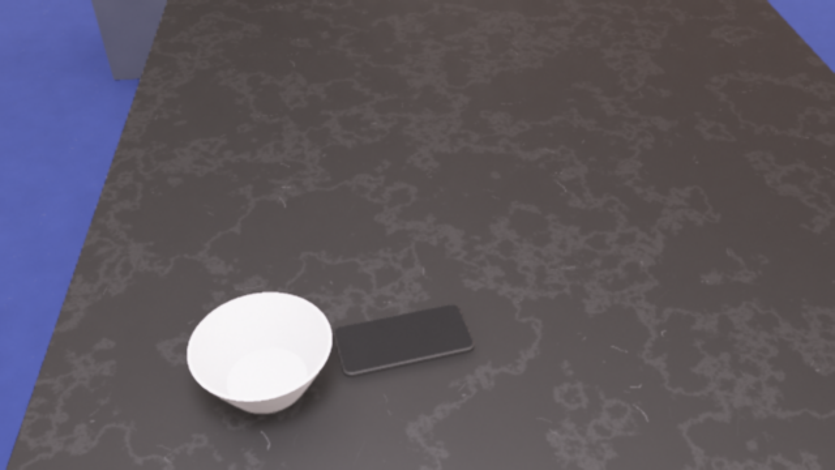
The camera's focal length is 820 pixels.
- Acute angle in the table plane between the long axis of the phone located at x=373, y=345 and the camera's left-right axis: 15°
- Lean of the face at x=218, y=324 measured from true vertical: 25°
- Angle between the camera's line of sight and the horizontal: 41°
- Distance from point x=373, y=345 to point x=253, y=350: 13.8 centimetres
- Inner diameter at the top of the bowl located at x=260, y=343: 14.7 centimetres
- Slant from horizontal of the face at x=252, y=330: 62°
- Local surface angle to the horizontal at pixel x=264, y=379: 0°
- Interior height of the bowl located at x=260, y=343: 5.8 centimetres
